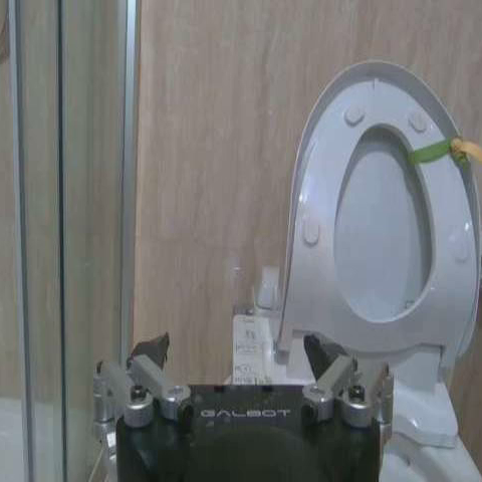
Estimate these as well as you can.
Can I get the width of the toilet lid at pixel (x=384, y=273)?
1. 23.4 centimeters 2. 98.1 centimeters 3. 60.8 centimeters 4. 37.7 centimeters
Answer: 4
